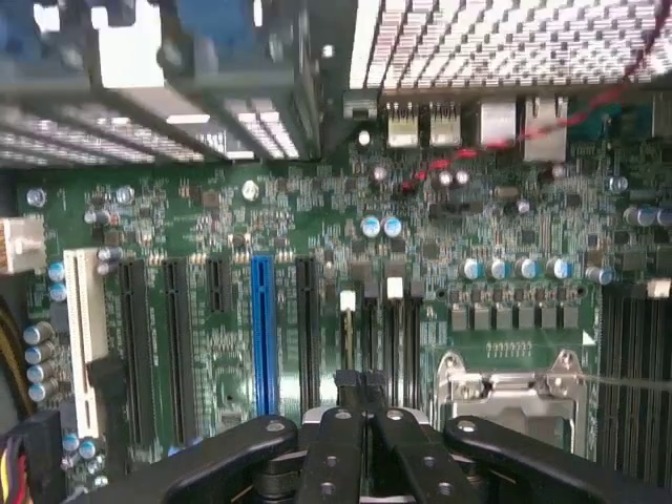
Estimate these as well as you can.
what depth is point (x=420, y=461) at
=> 84 millimetres
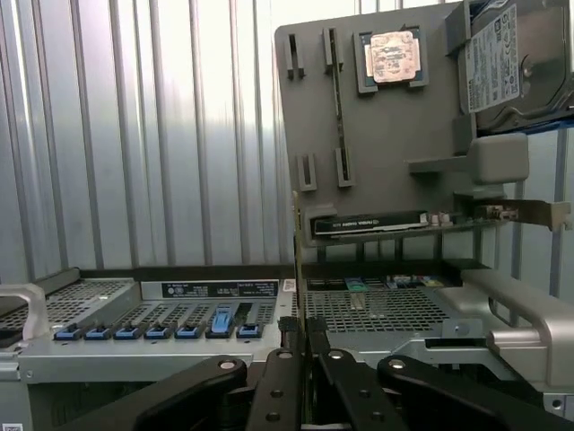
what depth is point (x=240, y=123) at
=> 355 millimetres
